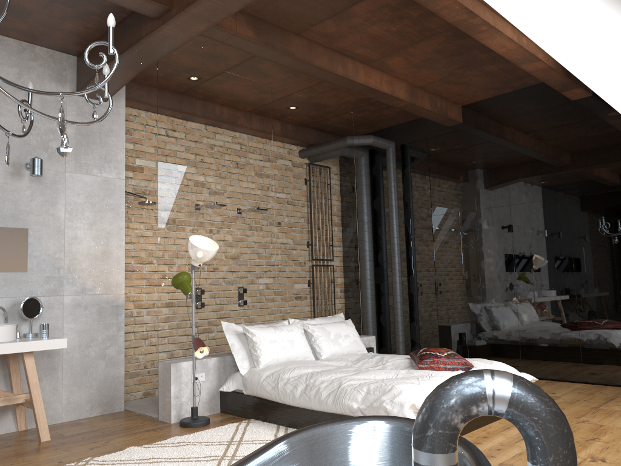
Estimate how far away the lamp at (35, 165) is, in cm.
464.4
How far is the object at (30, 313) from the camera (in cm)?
451.2
